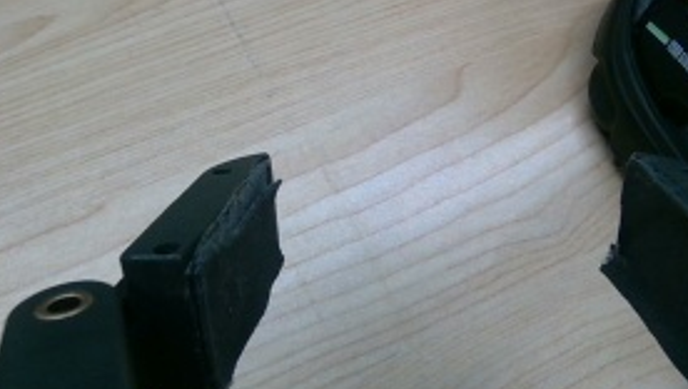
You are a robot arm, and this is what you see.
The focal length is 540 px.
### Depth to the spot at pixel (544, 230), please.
168 millimeters

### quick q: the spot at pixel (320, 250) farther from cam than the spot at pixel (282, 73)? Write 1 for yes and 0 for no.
0

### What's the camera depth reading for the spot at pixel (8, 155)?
198 millimeters

